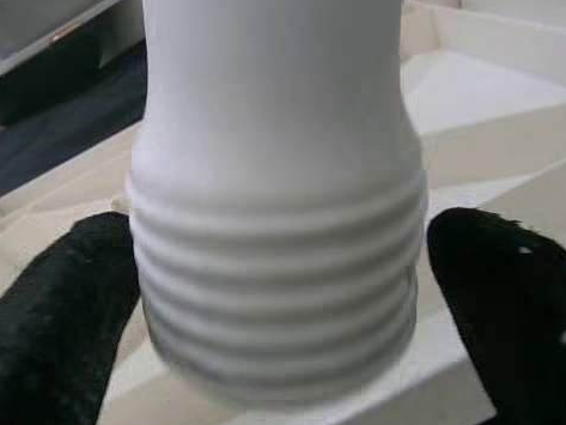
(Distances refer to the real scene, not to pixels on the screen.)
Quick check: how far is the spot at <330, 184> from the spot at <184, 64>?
approximately 2.7 cm
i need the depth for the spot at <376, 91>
approximately 6.9 cm
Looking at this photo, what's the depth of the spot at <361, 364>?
approximately 7.9 cm
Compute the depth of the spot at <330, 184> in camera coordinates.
approximately 6.8 cm
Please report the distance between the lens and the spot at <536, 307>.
approximately 6.9 cm
